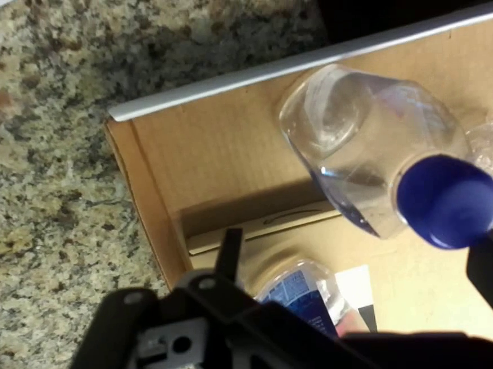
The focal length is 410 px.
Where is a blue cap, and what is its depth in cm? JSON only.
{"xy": [449, 200], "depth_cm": 13.4}
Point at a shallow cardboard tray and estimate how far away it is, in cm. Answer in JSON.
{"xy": [235, 129], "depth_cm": 29.4}
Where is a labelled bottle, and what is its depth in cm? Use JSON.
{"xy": [302, 299], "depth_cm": 26.1}
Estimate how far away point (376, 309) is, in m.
0.34
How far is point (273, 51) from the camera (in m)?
0.28
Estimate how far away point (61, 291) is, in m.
0.32
